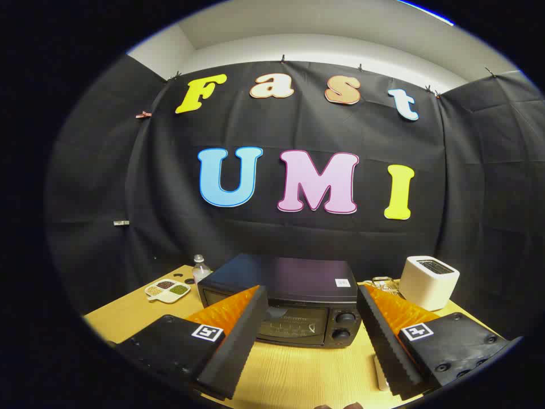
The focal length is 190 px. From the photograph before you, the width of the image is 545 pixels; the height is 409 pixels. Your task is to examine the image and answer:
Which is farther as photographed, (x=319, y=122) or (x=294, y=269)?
(x=319, y=122)

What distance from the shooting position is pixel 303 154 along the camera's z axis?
0.820m

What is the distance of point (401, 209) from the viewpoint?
29.69 inches

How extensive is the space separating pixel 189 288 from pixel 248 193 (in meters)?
0.531

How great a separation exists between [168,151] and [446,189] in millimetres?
1575

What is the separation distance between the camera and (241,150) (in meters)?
0.855

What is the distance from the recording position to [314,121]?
811 millimetres

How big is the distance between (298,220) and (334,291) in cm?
53.9

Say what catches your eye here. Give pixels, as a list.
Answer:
- tabletop (295,372)

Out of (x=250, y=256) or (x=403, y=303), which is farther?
(x=250, y=256)

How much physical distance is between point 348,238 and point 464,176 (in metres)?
0.856

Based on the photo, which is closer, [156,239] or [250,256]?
[250,256]

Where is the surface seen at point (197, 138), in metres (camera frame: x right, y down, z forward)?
(-0.414, -0.394, 0.882)

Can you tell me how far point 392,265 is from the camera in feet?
2.469

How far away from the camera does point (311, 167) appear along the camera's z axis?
32.12 inches

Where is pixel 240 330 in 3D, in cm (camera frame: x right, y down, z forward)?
(-2.2, 7.5, 7.6)

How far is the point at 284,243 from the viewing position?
2.717 feet

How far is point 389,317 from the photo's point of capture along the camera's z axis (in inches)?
2.79
